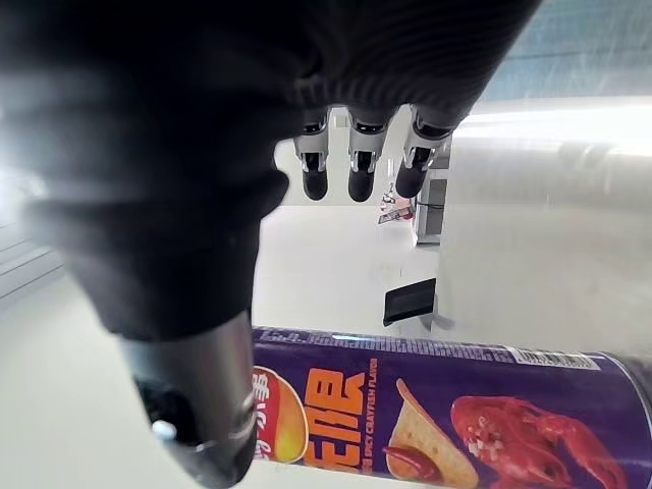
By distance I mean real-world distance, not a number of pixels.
As the crow flies, point <249, 354> to point <230, 304> is 0.017m.
The range from the camera to point <65, 205> is 0.049m.
Relative to the camera, point <585, 434> is deeper than point <83, 124> by 0.063m.
Of point <30, 303> and point <230, 304>, the camera is farther from point <30, 303>.
From where the picture was taken, point <277, 141> is about 0.059m away.
The distance between the lens and point <249, 354> is 0.075m.
